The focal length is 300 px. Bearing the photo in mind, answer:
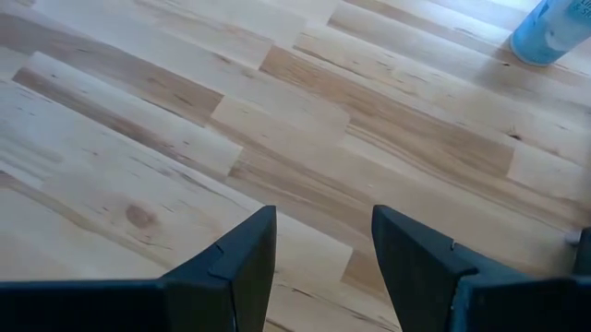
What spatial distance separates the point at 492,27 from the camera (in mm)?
357

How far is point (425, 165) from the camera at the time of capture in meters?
0.309

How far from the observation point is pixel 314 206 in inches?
11.73

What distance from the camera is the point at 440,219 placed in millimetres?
294

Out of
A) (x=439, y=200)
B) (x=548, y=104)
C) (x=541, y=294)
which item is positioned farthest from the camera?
(x=548, y=104)

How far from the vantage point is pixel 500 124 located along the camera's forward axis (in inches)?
12.67

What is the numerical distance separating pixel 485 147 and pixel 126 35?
16.87 inches

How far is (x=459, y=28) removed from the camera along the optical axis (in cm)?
35.6

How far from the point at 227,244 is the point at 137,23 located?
1.284 feet

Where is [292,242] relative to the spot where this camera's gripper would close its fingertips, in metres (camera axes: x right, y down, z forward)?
(-0.020, 0.054, 0.179)

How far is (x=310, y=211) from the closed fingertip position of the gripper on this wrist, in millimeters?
189

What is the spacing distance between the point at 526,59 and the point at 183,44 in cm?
39.8

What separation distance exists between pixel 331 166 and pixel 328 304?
0.132 m

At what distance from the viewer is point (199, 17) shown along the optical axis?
0.362 metres

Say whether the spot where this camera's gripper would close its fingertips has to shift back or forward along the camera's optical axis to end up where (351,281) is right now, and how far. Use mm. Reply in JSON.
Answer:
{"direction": "forward", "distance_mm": 169}

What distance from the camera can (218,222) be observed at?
29.3cm

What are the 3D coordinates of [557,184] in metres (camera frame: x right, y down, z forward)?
(0.261, 0.019, 0.303)

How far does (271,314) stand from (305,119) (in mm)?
195

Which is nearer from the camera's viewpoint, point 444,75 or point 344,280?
point 344,280

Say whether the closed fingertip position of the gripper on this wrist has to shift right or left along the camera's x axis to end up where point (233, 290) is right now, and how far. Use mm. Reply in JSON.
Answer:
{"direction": "left", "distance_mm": 24}

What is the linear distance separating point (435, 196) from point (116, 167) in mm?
328

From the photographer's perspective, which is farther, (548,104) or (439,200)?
(548,104)

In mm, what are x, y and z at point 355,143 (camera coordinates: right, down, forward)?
(57, -25, 316)

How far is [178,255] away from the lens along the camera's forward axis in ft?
0.933

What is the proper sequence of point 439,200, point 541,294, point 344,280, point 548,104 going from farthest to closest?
point 548,104
point 439,200
point 344,280
point 541,294

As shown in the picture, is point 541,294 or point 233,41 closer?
point 541,294

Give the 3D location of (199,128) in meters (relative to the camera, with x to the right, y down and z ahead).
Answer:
(-0.109, -0.041, 0.321)
